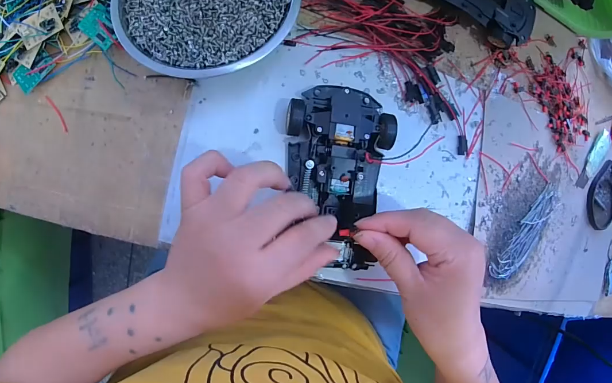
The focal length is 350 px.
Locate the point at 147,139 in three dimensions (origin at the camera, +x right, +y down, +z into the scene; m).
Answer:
(-0.131, -0.045, 0.271)

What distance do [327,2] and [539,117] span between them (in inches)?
10.31

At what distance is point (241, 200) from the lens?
200 millimetres

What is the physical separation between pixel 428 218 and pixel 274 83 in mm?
164

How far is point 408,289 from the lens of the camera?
225 mm

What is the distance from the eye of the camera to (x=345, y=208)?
0.285m

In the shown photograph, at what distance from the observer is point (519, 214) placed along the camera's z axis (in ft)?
1.083

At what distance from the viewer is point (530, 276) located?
1.104 feet

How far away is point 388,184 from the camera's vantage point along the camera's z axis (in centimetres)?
30.5

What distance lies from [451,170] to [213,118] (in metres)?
0.220

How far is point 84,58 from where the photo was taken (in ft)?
0.828

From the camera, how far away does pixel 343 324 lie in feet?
1.144

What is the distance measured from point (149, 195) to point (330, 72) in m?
0.186

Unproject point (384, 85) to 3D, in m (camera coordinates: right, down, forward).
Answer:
(0.071, -0.094, 0.300)

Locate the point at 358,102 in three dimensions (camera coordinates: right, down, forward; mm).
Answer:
(43, -70, 274)

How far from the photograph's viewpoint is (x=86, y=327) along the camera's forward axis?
208 millimetres
